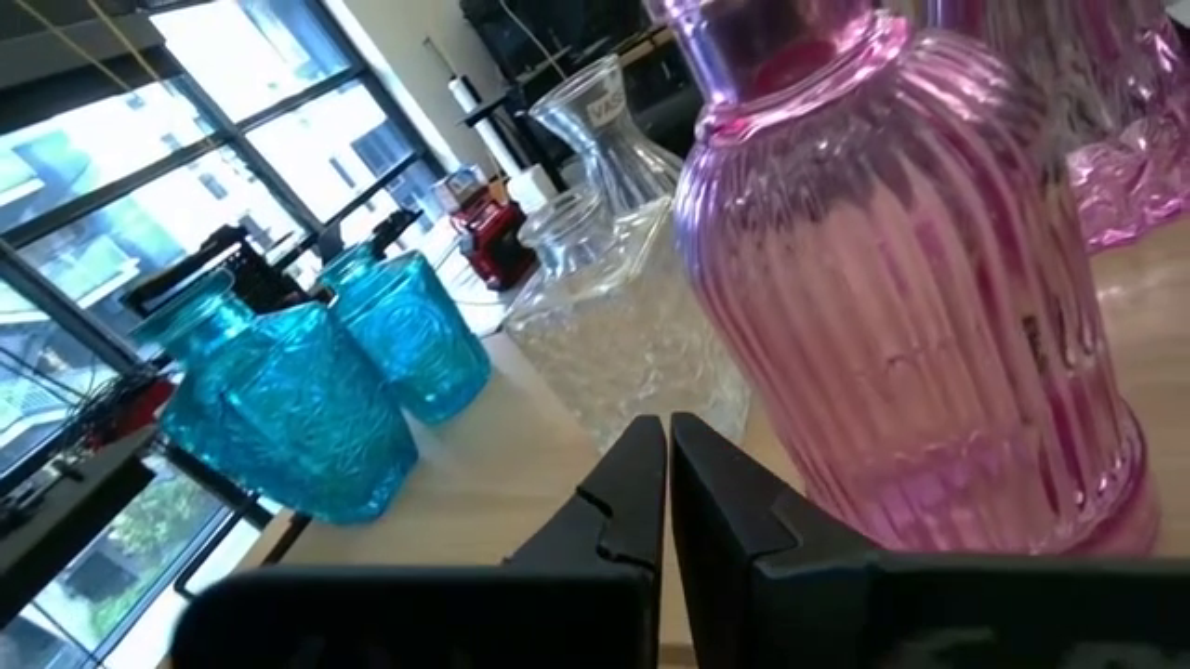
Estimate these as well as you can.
Hauling the ribbed pink vase near (926,220) over to the teal vase near (283,415), which side of the ribbed pink vase near (926,220) is the leading side, left or right?
Answer:
left
When adding a border on one side to centre the ribbed pink vase near (926,220), which side gets the border, left or right?
Answer:
right
Which side of the image has the teal vase near (283,415) in it, left or right?
Answer:
left
